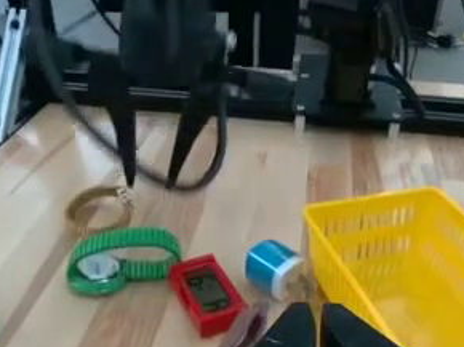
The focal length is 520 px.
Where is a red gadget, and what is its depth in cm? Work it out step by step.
Pixel: (200, 283)
Edges: (184, 308), (228, 280)
Apparent span = sqrt((228 - 184)^2 + (308 - 280)^2) = 52 px
Physical span ≈ 3.6 cm
Depth = focal length * physical span / apparent span = 520 * 3.6 / 52 = 36.0 cm
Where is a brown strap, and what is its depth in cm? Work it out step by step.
Pixel: (80, 211)
Edges: (66, 218), (129, 201)
Apparent span = sqrt((129 - 66)^2 + (218 - 201)^2) = 65 px
Physical span ≈ 5.5 cm
Depth = focal length * physical span / apparent span = 520 * 5.5 / 65 = 44.0 cm
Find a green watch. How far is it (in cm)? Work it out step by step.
Pixel: (101, 272)
Edges: (67, 273), (178, 242)
Apparent span = sqrt((178 - 67)^2 + (273 - 242)^2) = 115 px
Physical span ≈ 8.1 cm
Depth = focal length * physical span / apparent span = 520 * 8.1 / 115 = 36.6 cm
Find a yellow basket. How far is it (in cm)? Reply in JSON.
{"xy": [415, 266], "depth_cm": 39.0}
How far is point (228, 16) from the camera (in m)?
1.035
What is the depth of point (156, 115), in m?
0.611
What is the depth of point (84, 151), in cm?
53.4
